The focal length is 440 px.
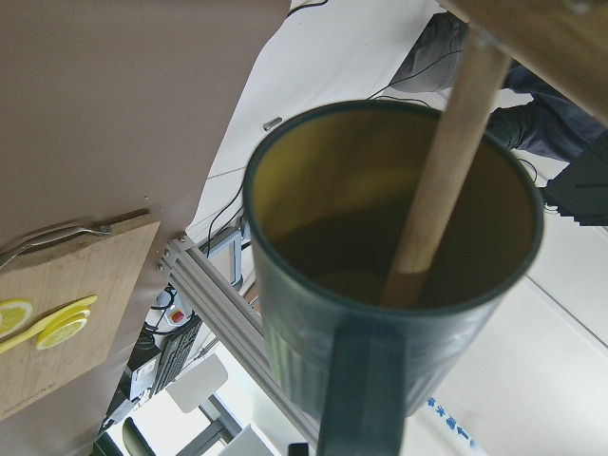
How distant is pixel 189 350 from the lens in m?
1.50

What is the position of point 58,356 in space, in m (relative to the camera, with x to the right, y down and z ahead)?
(-0.319, 0.164, 0.572)

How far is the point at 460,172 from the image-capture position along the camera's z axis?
11.4cm

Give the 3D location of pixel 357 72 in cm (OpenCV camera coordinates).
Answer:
(10.9, -32.5, 91.0)

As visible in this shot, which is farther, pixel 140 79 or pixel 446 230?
pixel 140 79

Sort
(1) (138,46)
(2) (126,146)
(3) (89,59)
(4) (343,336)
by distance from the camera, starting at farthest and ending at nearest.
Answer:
(2) (126,146)
(1) (138,46)
(3) (89,59)
(4) (343,336)

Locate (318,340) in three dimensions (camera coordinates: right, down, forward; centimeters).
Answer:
(0.4, 2.9, 11.5)

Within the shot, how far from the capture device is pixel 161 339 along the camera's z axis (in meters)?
1.18

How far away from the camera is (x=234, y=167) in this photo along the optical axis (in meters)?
0.81

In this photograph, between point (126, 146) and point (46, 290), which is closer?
point (126, 146)

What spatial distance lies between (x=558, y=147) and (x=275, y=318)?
1324 mm

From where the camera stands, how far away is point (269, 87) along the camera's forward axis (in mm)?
700

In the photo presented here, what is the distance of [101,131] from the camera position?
0.36m

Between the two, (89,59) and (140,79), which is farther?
(140,79)

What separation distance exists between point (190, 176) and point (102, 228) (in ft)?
0.38

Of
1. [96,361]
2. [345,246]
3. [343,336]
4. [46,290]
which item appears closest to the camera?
[343,336]

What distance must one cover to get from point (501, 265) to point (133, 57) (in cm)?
30.8

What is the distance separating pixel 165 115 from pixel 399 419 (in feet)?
1.24

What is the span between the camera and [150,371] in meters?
1.16

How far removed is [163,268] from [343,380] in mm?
553

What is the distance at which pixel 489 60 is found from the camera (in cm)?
9.3

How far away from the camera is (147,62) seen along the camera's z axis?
348mm

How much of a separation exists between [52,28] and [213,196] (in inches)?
22.28
